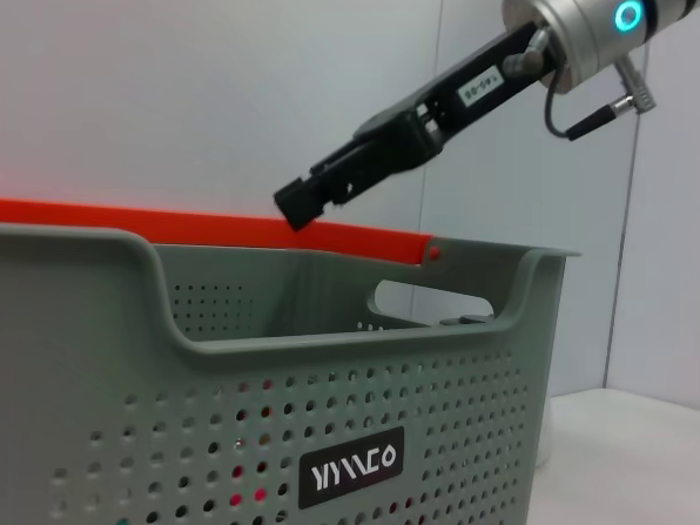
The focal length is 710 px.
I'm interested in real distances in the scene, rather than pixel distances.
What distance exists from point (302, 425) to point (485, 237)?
1.669ft

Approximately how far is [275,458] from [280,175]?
0.343 m

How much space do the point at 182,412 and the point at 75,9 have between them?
1.069 ft

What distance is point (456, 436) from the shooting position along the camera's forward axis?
0.337 meters

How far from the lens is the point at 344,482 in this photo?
11.33 inches

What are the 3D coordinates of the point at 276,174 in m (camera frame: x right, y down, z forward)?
(-0.059, -0.071, 0.572)

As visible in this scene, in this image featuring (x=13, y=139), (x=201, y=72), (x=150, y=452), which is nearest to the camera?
(x=150, y=452)

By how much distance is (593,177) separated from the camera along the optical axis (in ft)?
2.821

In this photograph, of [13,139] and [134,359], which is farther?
[13,139]

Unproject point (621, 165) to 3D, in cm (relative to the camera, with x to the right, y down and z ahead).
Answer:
(33.5, -12.0, 89.5)

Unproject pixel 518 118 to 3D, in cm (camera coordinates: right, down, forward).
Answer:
(17.5, -15.1, 75.3)

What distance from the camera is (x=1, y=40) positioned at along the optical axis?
42.9cm

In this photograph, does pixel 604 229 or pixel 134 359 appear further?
pixel 604 229

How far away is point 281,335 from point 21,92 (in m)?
0.254

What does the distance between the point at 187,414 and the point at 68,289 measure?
5.9 cm

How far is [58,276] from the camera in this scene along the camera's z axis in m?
0.205

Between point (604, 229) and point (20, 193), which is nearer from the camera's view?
point (20, 193)

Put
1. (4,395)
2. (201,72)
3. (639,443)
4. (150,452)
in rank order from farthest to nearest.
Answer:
(639,443) → (201,72) → (150,452) → (4,395)

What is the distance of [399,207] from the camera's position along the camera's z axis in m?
0.662

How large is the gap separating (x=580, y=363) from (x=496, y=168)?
30.6 centimetres

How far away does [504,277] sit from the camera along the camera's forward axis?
449mm

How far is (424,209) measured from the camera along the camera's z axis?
0.683 metres

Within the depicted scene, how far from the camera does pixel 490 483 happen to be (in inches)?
14.38
